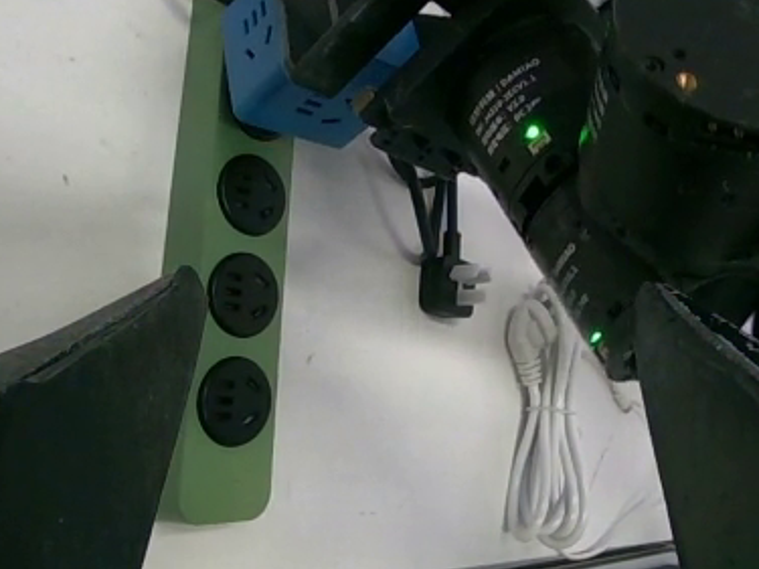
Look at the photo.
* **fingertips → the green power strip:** 215 mm
